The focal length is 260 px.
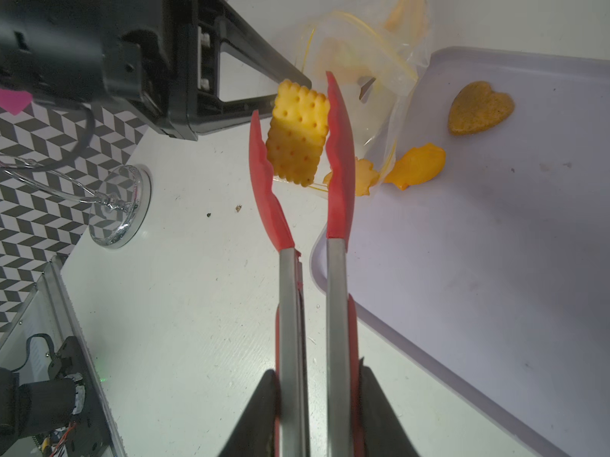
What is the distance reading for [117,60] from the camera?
114 mm

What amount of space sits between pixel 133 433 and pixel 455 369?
378mm

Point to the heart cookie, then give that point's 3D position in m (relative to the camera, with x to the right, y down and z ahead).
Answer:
[479, 112], at (0.158, -0.098, 0.243)

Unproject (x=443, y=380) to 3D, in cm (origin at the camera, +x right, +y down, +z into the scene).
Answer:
(11.0, 11.4, 20.7)

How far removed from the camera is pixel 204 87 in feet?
0.49

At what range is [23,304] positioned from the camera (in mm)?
524

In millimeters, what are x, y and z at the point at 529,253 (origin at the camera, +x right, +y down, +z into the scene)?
(177, 19, 211)

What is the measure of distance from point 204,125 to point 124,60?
0.155 ft

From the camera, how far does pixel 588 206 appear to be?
20.6 centimetres

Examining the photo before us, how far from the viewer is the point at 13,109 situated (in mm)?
373

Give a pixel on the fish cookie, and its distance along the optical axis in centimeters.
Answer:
(418, 165), 24.0 centimeters

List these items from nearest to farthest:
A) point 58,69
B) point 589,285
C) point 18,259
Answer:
point 58,69 → point 589,285 → point 18,259

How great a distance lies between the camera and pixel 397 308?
0.23m

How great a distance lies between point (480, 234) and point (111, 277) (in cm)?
51.4

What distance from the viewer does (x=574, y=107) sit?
0.23 m

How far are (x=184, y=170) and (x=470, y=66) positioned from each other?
0.40 meters

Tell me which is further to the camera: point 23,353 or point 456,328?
point 23,353

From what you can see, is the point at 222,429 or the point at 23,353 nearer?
the point at 222,429

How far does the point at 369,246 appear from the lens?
0.852ft
